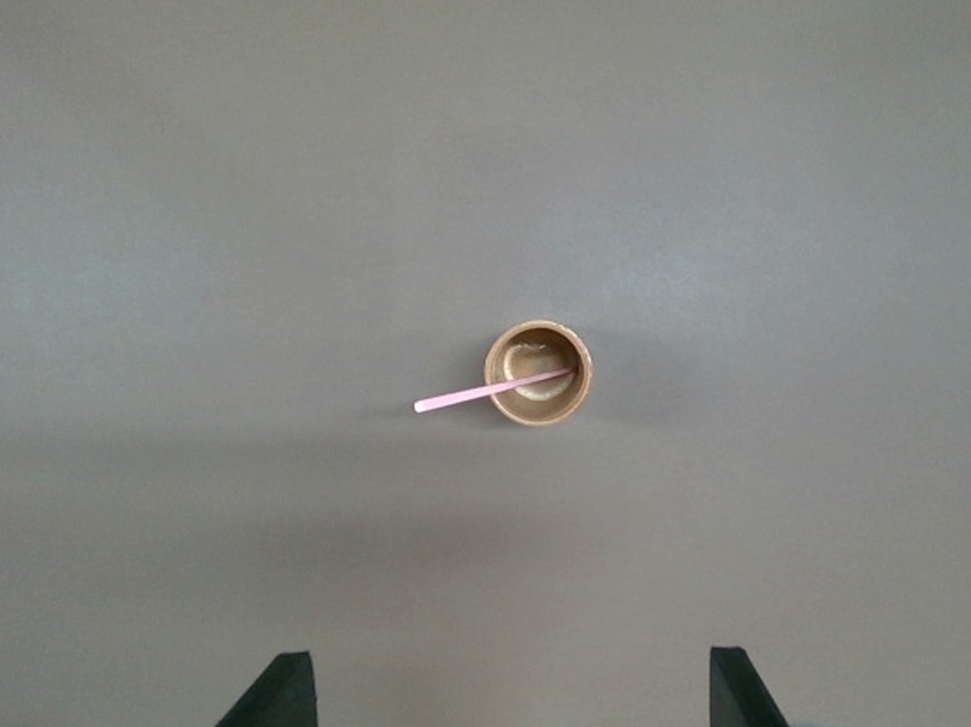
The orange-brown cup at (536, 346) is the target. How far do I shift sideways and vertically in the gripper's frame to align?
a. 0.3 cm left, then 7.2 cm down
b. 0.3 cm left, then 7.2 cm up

b

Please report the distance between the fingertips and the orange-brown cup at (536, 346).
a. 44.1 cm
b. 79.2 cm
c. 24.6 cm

a

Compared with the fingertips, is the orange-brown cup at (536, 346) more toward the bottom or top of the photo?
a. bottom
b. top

b

